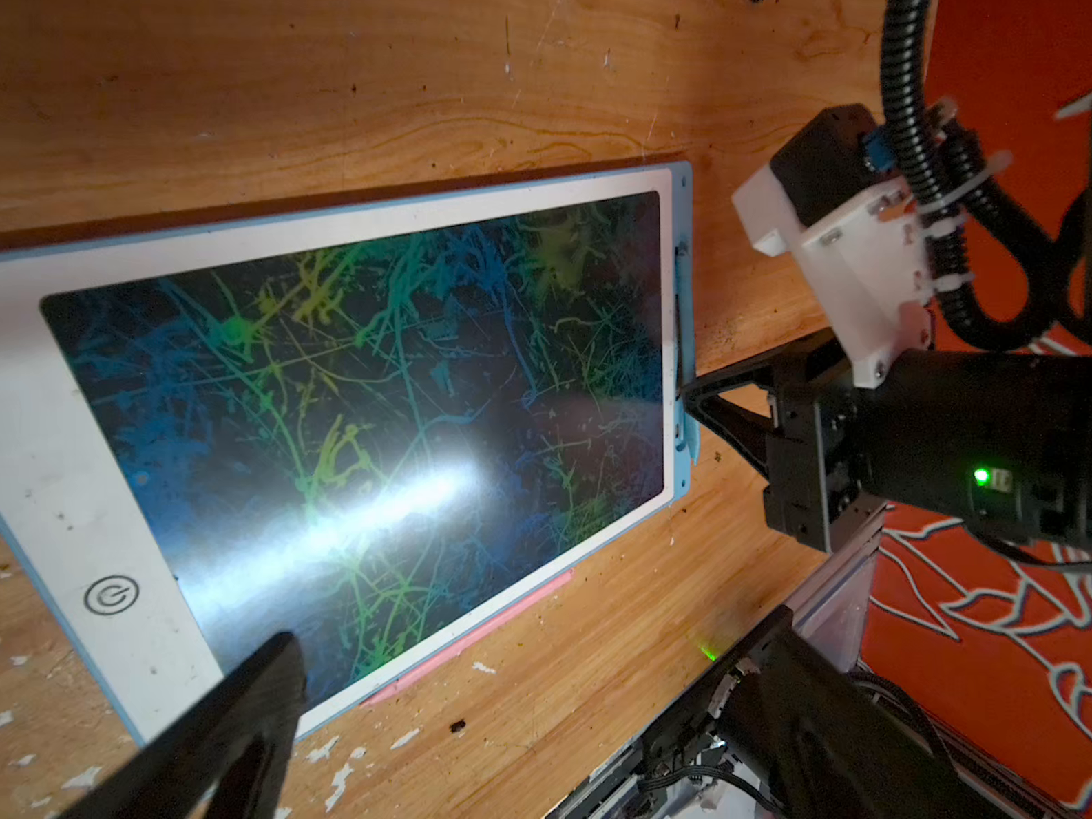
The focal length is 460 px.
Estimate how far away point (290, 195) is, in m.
0.149
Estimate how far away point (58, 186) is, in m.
0.120
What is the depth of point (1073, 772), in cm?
48.3
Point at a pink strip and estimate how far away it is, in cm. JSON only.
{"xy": [519, 608], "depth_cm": 25.0}
